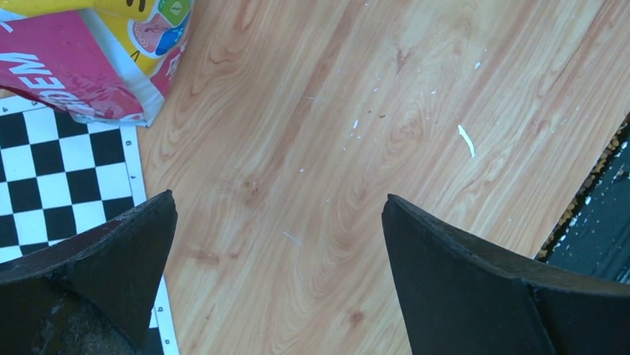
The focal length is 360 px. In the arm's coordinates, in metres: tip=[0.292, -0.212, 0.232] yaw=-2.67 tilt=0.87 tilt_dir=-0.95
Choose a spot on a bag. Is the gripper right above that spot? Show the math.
Bag: pixel (57, 28)
Spot straight below the gripper: (315, 168)
Gap right in the image ~ -0.135 m
Gap up in the image ~ 0.087 m
Image right, in the arm's axes = (cos(yaw), sin(yaw)) = (cos(-2.67), sin(-2.67)) = (-0.891, -0.454)
Image up, in the arm's axes = (-sin(yaw), cos(yaw)) = (0.454, -0.891)
Move = gap right * image right + gap up * image up = -0.135 * (-0.891, -0.454) + 0.087 * (0.454, -0.891) = (0.160, -0.016) m
Goal = tip + move = (0.292, -0.212) + (0.160, -0.016) = (0.452, -0.228) m
Distance to move = sqrt(0.160**2 + (-0.016)**2) = 0.161 m
Lined up (within 0.02 m)? 0.161 >= 0.02, so no
